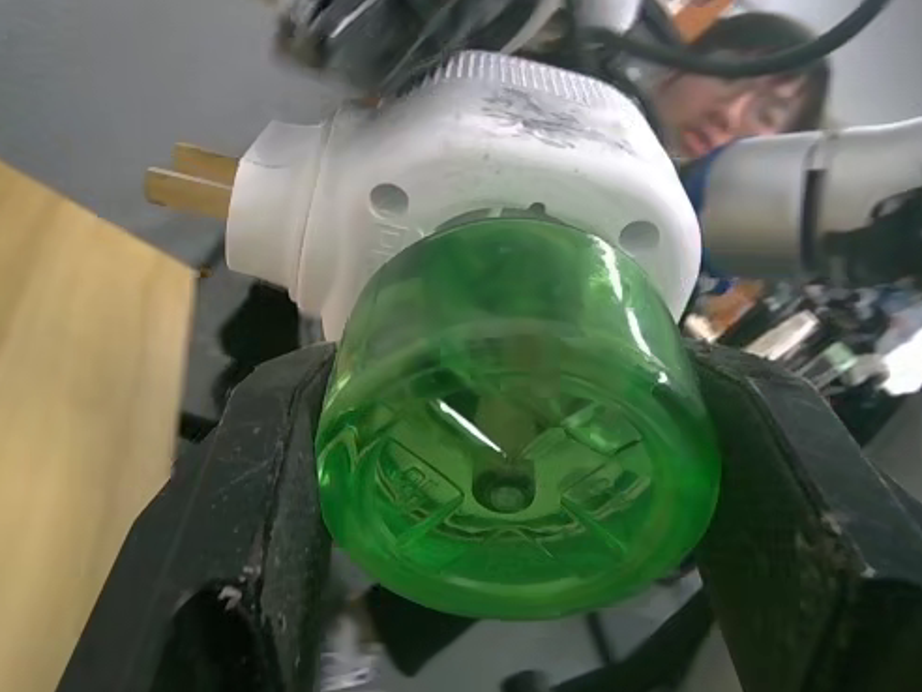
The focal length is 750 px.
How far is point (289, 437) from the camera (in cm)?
7.2
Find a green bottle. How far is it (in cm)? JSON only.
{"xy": [518, 452], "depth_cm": 7.8}
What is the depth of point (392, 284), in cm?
9.0
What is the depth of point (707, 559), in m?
0.084
